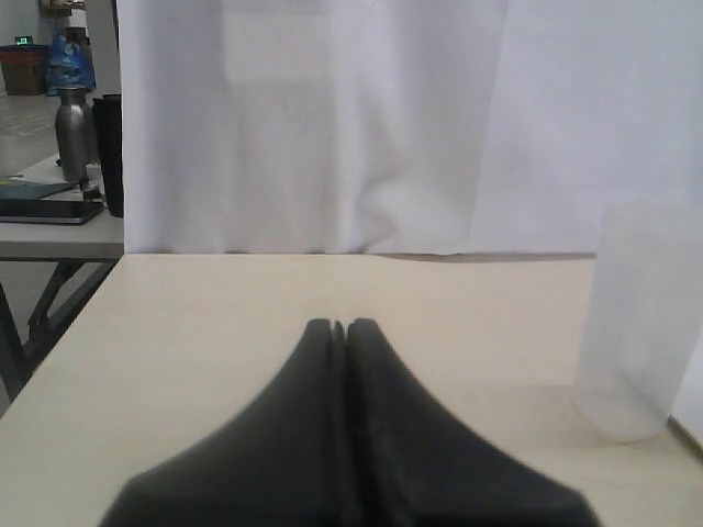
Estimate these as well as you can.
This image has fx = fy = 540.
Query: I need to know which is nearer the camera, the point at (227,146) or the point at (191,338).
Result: The point at (191,338)
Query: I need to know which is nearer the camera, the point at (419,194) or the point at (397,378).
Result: The point at (397,378)
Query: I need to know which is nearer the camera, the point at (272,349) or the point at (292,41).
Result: The point at (272,349)
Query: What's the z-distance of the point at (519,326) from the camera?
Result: 53.7 cm
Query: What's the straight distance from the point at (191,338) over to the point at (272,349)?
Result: 7.8 cm
